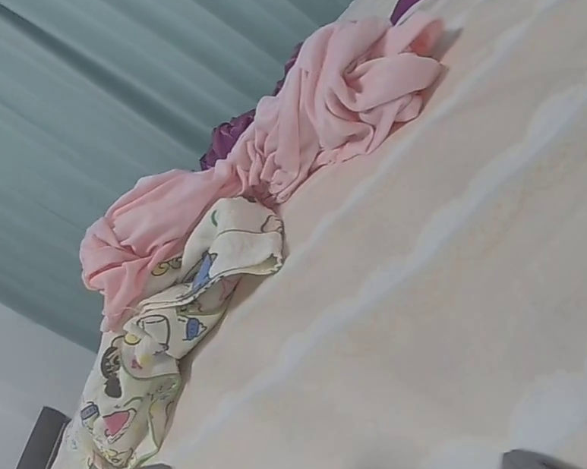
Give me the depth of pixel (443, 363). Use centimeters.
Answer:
Around 10.0 centimeters
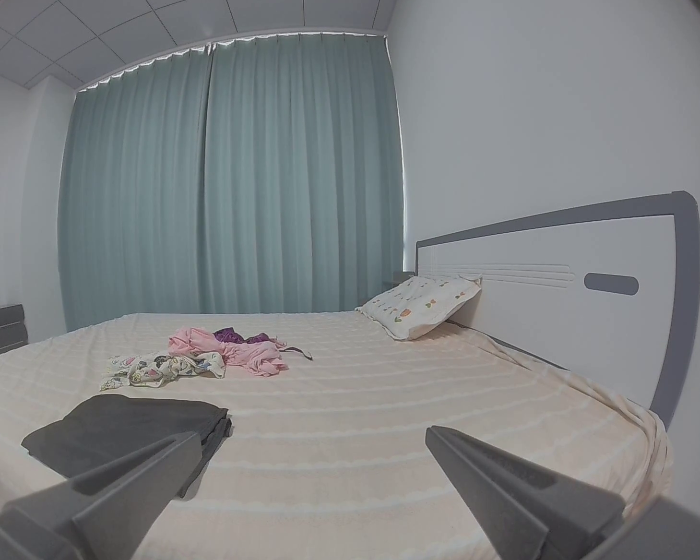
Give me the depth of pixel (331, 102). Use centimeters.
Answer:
Around 185.8 centimeters
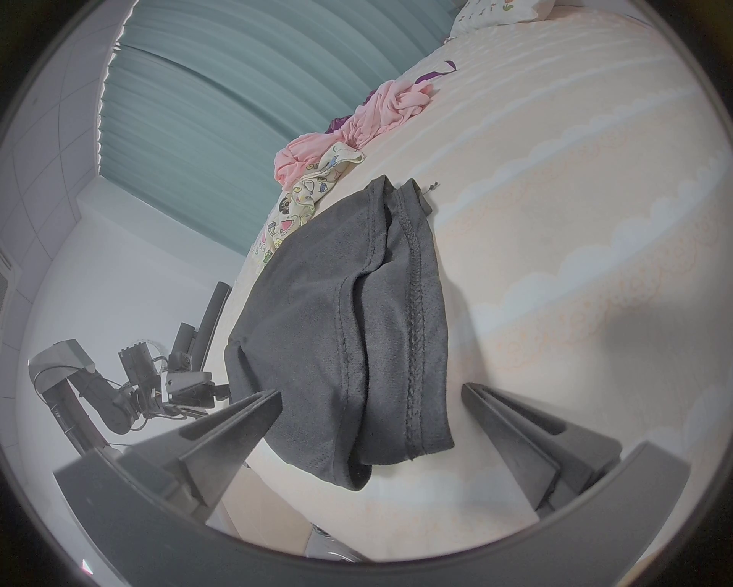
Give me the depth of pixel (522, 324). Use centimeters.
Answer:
Around 6.5 centimeters
